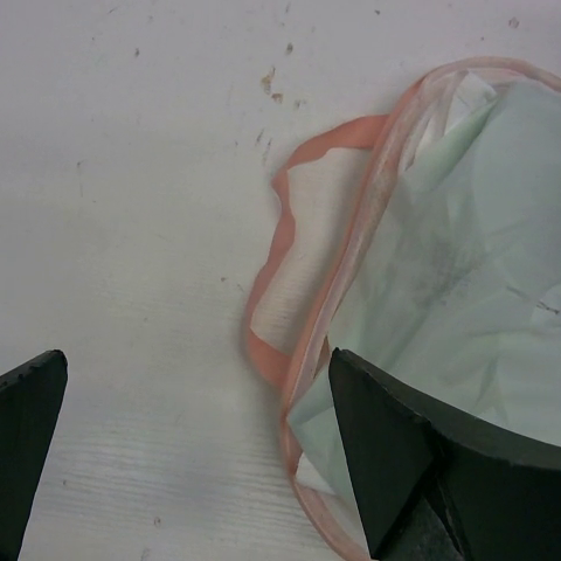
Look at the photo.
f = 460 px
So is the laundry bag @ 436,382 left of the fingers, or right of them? right
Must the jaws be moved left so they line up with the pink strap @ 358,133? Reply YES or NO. NO.
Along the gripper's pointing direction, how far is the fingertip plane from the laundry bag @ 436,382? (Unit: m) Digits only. 0.041
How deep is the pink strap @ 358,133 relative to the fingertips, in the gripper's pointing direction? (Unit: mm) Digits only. 200
